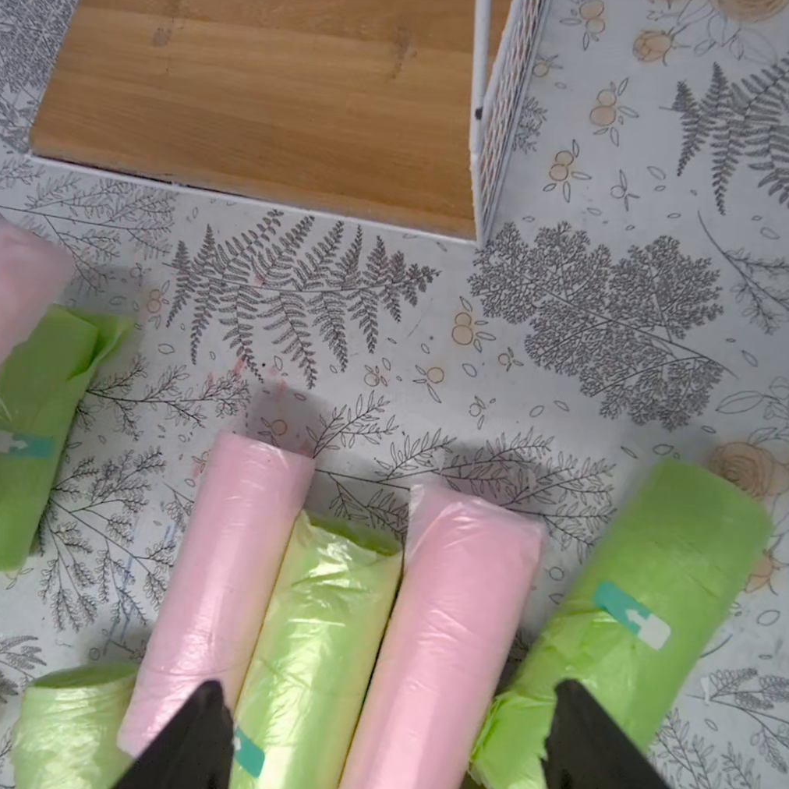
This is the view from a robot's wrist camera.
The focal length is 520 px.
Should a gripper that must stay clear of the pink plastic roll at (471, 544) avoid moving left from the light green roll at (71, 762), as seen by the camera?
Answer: no
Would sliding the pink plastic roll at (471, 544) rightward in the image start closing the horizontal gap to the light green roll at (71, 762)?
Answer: no
